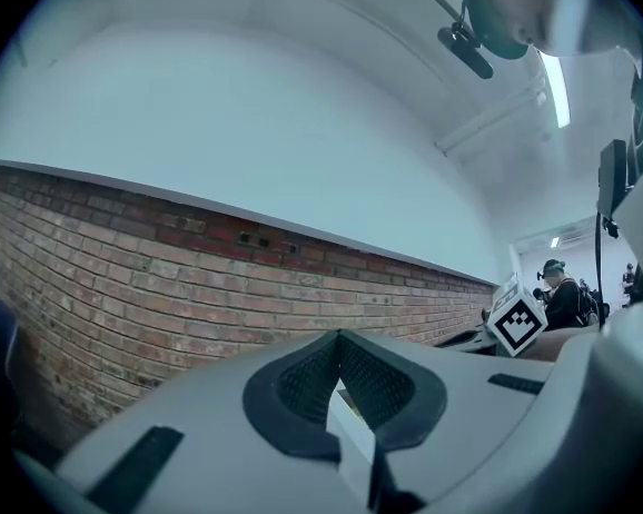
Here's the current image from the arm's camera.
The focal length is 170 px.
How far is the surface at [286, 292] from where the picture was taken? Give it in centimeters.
Roughly 65.4 cm.

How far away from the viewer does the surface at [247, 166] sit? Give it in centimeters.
Roughly 53.0 cm.

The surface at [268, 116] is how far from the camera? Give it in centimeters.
Roughly 60.1 cm.

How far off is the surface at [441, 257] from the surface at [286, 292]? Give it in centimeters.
Roughly 101.4 cm.

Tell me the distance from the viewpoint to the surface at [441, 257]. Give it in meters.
Roughly 0.986 m.

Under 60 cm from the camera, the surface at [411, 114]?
No.

